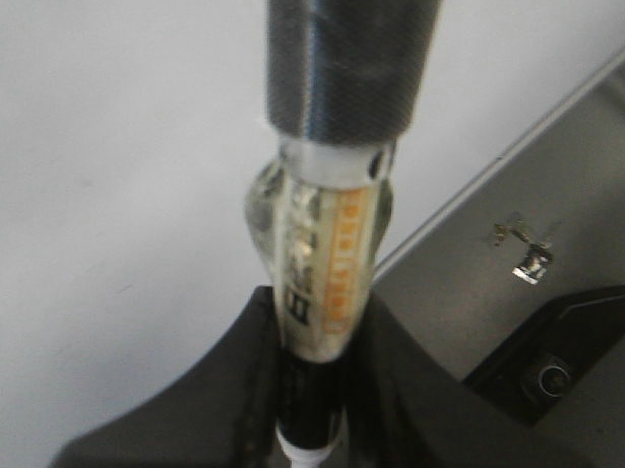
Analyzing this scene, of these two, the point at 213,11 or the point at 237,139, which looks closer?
the point at 213,11

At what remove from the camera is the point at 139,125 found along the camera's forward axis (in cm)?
23.6

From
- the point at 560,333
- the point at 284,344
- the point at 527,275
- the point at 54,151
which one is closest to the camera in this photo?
the point at 284,344

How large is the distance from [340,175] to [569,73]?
0.409 m

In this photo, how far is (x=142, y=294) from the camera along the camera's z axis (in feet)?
0.950

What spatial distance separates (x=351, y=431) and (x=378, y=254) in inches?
11.84

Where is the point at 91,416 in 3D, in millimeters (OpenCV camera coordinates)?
(-136, 113, 318)

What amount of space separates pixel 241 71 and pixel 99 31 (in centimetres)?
6.8

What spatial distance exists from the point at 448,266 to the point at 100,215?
0.951 metres

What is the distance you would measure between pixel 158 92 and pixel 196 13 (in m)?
0.040

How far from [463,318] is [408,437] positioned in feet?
3.505

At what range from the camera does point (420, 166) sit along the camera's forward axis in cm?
36.8

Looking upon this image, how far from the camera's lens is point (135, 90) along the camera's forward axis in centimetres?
22.6

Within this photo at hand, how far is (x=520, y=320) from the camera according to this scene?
1067 millimetres

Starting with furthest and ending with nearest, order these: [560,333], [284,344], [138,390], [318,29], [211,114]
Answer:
[560,333] → [138,390] → [211,114] → [284,344] → [318,29]

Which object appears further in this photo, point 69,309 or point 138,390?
point 138,390

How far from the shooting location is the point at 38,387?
28.4 cm

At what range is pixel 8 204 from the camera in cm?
22.3

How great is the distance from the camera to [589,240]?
1.086 metres

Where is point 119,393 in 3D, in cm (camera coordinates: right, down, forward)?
(-12.1, 10.0, 32.1)

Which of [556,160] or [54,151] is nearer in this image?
[54,151]

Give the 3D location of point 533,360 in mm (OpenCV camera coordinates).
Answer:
(398, 229, 914)

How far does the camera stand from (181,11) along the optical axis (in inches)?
8.57
